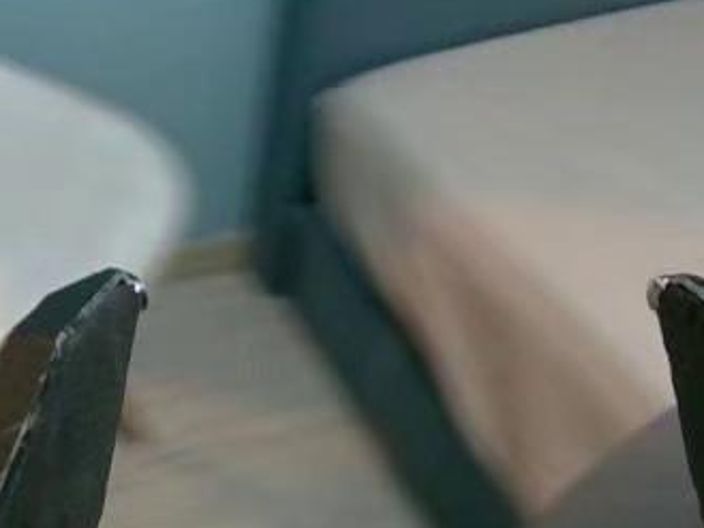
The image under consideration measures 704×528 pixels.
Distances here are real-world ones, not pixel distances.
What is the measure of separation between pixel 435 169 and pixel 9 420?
805 millimetres

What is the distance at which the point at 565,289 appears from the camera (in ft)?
2.555

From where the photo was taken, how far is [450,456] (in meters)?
0.911

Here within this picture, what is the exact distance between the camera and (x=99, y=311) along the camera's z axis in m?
0.095

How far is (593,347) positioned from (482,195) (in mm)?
184

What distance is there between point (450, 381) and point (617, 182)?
0.845 feet

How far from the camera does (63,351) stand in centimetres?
8.5

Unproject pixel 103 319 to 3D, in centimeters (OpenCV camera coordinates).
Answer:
(-2.7, 0.6, 9.6)

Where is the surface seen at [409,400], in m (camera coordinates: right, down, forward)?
(0.063, 0.145, 0.959)

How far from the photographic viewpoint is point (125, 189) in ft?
2.521

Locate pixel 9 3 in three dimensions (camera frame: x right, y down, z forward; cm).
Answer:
(-34.4, -26.3, 86.7)

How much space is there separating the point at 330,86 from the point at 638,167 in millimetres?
349

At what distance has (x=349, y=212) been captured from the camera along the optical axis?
3.179ft

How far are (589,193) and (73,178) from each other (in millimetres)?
484

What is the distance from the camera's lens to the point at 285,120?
105.4 centimetres

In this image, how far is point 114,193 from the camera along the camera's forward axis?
2.508 ft

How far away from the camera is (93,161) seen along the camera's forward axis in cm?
78.1

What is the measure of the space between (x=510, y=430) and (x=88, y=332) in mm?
757
